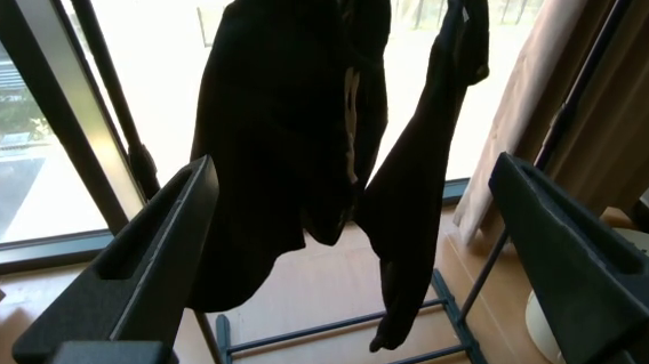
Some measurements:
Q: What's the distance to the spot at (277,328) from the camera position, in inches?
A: 47.4 in.
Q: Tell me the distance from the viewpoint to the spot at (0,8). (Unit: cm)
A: The depth is 65.2 cm.
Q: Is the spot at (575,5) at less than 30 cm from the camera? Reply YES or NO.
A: NO
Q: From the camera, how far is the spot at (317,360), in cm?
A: The camera is 114.2 cm from the spot at (317,360).
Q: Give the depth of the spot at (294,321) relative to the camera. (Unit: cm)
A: 122.3 cm.
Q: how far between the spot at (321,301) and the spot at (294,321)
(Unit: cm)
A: About 11.5 cm, straight-line.
